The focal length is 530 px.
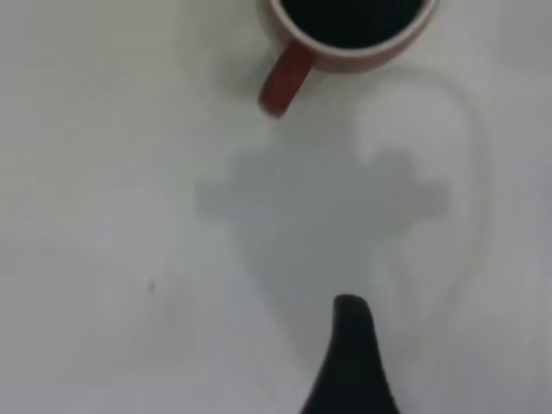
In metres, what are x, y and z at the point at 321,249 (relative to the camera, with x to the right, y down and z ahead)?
(0.027, 0.025, 0.362)

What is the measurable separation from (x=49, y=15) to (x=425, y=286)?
308 millimetres

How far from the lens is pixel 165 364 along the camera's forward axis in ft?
1.282

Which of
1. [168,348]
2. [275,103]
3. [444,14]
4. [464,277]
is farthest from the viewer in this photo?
[168,348]

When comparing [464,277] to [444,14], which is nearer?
[444,14]

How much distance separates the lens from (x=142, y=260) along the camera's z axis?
375 mm

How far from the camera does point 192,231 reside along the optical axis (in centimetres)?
36.8

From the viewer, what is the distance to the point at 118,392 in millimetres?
399

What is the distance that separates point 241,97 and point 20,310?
0.226 m

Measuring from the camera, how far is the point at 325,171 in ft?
1.153

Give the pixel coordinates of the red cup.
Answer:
(344, 47)

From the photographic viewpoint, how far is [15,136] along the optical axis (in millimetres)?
366

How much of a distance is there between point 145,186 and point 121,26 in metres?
0.105

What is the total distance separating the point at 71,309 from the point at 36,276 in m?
0.034

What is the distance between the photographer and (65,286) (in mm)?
385

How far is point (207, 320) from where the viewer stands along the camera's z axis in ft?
1.248

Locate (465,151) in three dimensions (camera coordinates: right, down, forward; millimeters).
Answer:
(118, -40, 341)

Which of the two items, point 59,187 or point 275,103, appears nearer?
point 275,103
